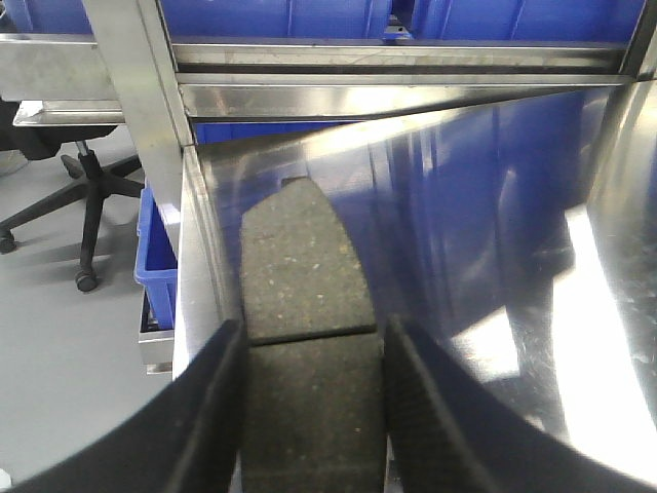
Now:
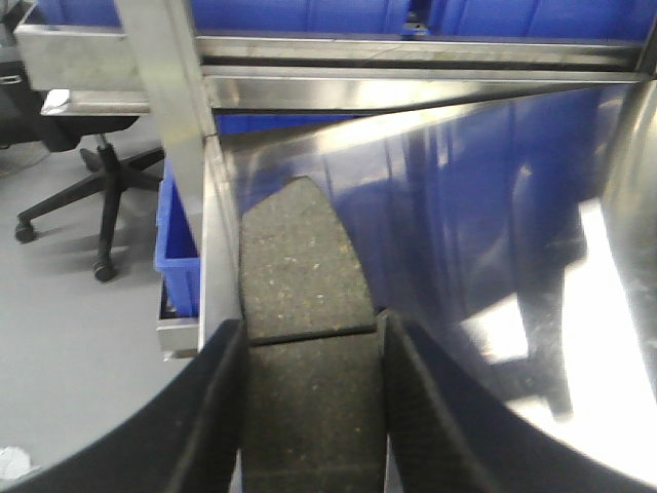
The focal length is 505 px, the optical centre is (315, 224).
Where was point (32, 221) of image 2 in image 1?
[12, 230]
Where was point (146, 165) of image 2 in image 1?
[128, 172]
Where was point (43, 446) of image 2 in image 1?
[24, 462]
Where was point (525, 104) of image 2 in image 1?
[508, 108]
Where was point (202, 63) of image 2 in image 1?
[178, 70]
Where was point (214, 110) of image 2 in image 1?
[191, 119]
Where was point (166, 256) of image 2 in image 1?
[146, 267]
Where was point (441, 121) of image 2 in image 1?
[425, 127]
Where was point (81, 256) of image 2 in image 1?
[63, 265]
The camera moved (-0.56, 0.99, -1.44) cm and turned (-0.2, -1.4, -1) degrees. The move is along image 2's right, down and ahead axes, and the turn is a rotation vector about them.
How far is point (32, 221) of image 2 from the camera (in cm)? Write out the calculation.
In image 1: (12, 230)
Lens distortion: small
With the camera's turn undone = (12, 230) rotated by (0.2, 1.4, 1) degrees = (29, 223)
Shift in x = 29 - 32 = -3 px, too small to triangulate
Depth by eye: about 168.3 cm
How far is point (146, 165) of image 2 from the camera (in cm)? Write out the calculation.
In image 1: (128, 172)
Lens distortion: small
With the camera's turn undone = (128, 172) rotated by (0.2, 1.4, 1) degrees = (143, 168)
Shift in x = 143 - 146 = -3 px, too small to triangulate
Depth by eye: about 175.5 cm
